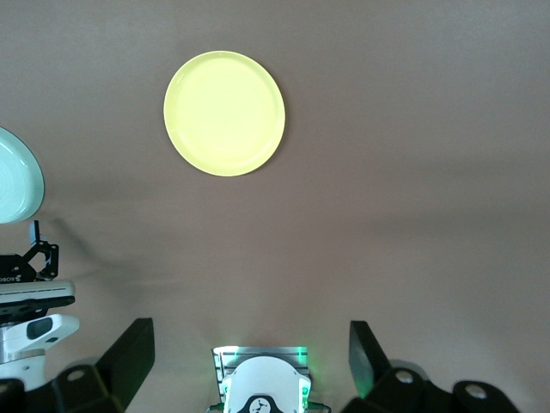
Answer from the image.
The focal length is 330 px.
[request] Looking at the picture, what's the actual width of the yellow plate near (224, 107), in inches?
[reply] 7.3 in.
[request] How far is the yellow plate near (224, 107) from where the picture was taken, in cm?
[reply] 51.3 cm.
